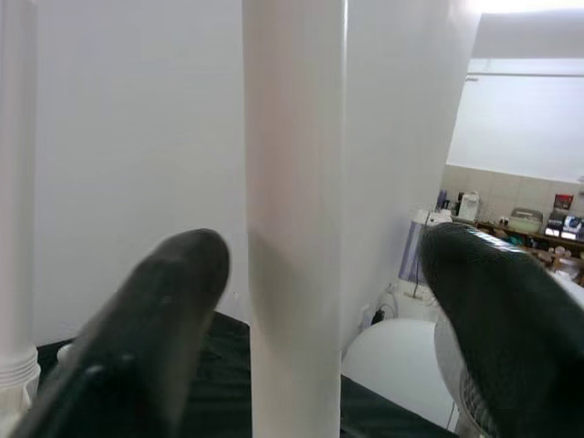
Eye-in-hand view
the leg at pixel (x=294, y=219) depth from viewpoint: 9.4 centimeters.
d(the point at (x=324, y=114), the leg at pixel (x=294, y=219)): 2.7 centimeters.
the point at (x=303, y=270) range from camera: 9.7 centimeters.
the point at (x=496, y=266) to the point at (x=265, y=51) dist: 7.1 centimeters.
